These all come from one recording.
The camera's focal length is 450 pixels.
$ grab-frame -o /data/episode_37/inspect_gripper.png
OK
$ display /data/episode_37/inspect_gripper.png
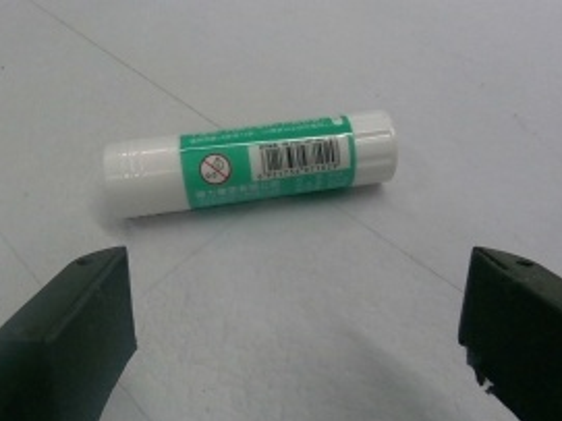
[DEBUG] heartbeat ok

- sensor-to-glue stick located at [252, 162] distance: 14.6 cm
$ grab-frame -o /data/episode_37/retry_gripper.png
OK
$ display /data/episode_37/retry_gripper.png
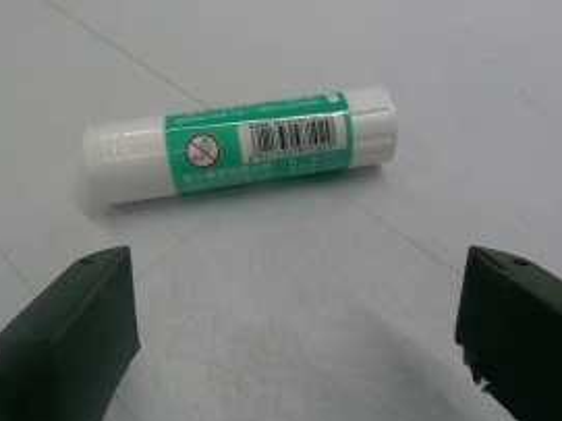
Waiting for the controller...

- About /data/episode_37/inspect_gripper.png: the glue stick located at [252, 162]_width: 2.5 cm
